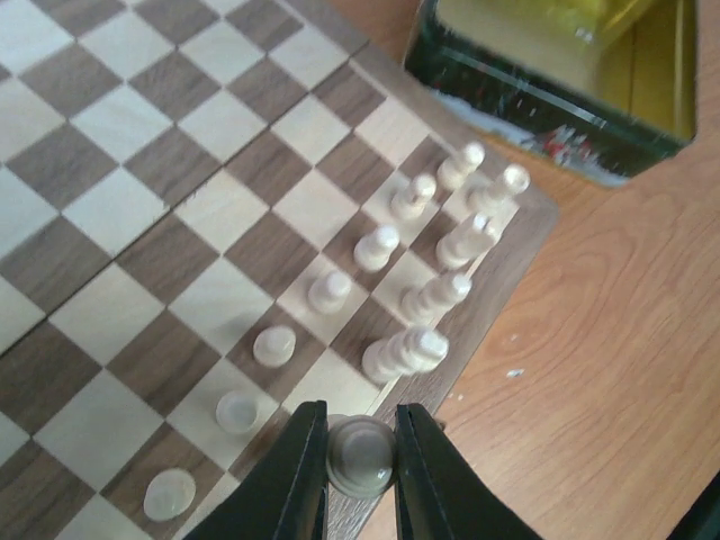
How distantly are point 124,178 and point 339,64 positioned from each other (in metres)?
0.122

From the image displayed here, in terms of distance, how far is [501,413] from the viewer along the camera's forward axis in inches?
8.87

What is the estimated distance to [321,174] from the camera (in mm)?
209

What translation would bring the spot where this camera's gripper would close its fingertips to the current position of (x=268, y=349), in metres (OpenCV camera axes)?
(-0.033, -0.007, 0.061)

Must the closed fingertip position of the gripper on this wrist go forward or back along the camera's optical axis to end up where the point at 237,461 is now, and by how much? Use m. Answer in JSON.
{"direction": "forward", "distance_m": 0.070}

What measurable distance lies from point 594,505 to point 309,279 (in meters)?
0.188

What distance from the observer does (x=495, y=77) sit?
0.235 metres

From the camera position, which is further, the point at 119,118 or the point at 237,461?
the point at 119,118

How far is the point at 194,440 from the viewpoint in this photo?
6.41 inches

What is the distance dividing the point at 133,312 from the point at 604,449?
244 millimetres

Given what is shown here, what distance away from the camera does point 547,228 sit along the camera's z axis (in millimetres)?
238

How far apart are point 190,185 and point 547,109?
7.68 inches

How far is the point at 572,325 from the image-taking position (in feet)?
0.829

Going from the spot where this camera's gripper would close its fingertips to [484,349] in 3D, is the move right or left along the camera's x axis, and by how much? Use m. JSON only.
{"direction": "right", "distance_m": 0.067}

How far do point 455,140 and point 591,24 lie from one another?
19.8cm

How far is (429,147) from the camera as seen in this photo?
231 millimetres

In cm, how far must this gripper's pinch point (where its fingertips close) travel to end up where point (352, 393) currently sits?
9.1

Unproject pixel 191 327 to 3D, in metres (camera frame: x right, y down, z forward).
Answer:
(-0.065, 0.022, 0.174)

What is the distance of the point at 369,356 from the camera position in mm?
183

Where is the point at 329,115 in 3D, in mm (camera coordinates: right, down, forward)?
(-14, -78, 220)

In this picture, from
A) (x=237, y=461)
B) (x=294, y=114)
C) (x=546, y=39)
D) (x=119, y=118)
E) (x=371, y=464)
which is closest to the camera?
(x=371, y=464)

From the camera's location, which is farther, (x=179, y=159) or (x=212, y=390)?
(x=179, y=159)

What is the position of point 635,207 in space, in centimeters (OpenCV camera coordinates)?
(18.8, -4.3, 29.4)

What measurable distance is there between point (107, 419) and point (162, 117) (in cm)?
12.9

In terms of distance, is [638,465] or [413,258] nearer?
[413,258]

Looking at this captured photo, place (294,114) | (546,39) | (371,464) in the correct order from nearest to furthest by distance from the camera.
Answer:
(371,464) → (294,114) → (546,39)

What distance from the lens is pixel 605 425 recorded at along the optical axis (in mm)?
240
